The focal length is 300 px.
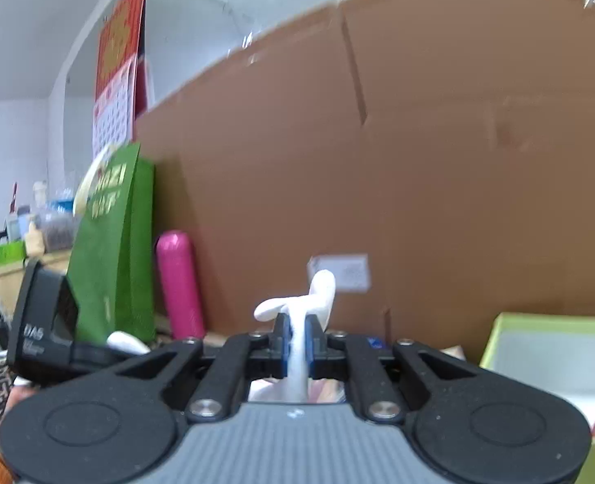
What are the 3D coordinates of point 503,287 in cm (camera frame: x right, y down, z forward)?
(20.8, 4.3, 25.4)

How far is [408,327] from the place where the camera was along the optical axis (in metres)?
0.32

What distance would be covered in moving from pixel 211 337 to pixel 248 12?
4.921 ft

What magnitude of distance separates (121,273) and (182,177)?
19.3 cm

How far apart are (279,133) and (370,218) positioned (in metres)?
0.16

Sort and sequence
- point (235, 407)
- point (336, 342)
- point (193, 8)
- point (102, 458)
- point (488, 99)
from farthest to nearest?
point (193, 8)
point (488, 99)
point (336, 342)
point (235, 407)
point (102, 458)

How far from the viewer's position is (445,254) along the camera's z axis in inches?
11.21

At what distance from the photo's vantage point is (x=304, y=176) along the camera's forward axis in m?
0.36

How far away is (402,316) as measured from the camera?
0.32 m

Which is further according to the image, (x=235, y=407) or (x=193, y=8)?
(x=193, y=8)

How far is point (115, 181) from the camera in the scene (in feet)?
1.45

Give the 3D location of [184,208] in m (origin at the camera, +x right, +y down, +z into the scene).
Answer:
(-0.197, -0.060, 0.502)

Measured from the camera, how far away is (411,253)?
305 millimetres

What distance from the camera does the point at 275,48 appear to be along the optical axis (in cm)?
34.3

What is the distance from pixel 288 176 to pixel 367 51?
181 millimetres

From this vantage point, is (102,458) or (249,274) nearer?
(102,458)

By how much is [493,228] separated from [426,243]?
0.07 m

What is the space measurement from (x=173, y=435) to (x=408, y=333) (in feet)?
1.05

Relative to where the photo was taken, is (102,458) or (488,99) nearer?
(102,458)

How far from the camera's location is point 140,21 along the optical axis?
0.55m

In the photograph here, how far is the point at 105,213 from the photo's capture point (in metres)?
0.44

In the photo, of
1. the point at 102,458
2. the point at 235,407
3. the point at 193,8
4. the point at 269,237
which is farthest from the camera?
the point at 193,8

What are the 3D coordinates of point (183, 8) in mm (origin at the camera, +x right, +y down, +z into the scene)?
(-558, -1163, 1096)
